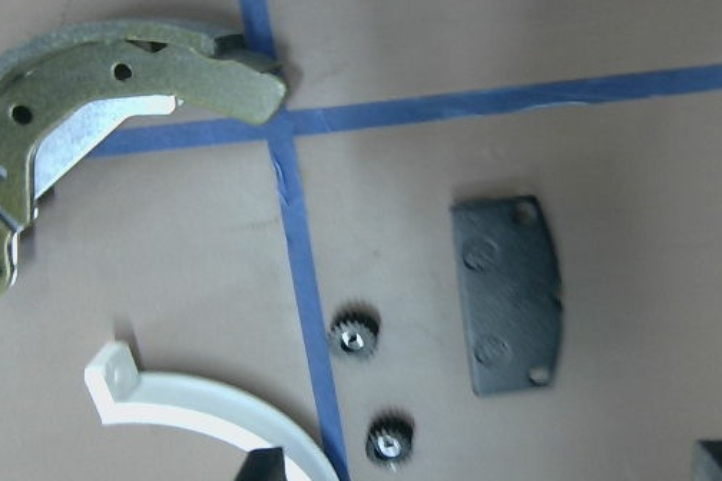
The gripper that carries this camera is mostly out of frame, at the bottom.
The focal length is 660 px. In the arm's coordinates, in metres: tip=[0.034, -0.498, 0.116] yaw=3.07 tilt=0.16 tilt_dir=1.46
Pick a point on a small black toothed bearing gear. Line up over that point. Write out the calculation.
Small black toothed bearing gear: pixel (353, 331)
Going straight down, the gripper lands at: (465, 284)
Gap right in the image ≈ -0.048 m
Gap up in the image ≈ -0.024 m
Image right, in the arm's axes = (cos(yaw), sin(yaw)) = (cos(3.07), sin(3.07)) = (-0.997, 0.072)
Image up, in the arm's axes = (-sin(yaw), cos(yaw)) = (-0.072, -0.997)
Move = gap right × image right + gap up × image up = -0.048 × (-0.997, 0.072) + (-0.024) × (-0.072, -0.997) = (0.050, 0.020) m
Goal = tip + move = (0.034, -0.498) + (0.050, 0.020) = (0.084, -0.478) m
Distance to move = √(0.050² + 0.020²) = 0.054 m
Lined up before the move (within 0.02 m)? 0.054 ≥ 0.02, so no
